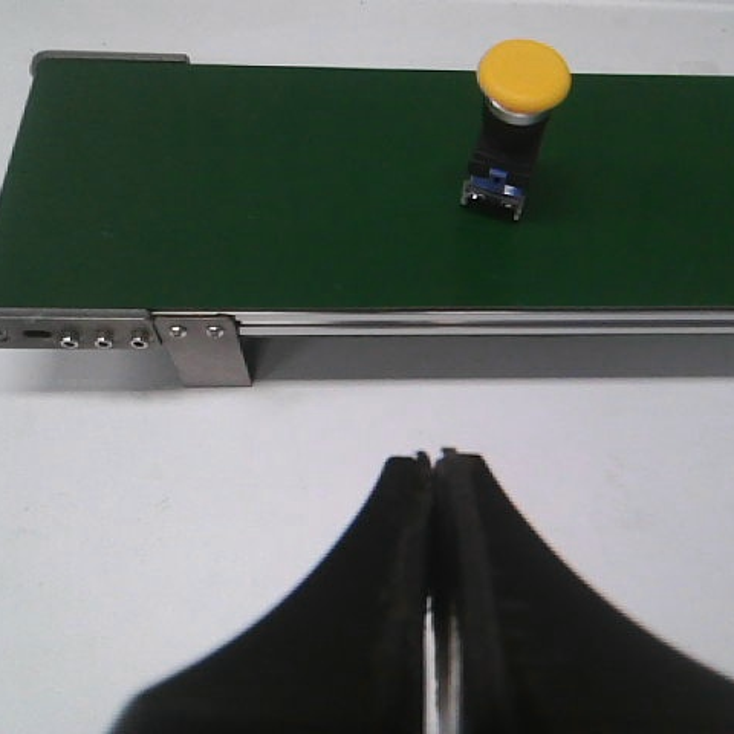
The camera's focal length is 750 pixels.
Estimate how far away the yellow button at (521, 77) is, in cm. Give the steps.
True size ≈ 3.7 cm
Opposite edges: (477, 77), (569, 77)
Size in pixels = 569 - 477 = 92 px
Distance from the camera = focal length * true size / size in pixels = 750 * 3.7 / 92 = 30.2 cm
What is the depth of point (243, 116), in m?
0.38
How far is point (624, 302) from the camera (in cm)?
34.2
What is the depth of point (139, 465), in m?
0.36
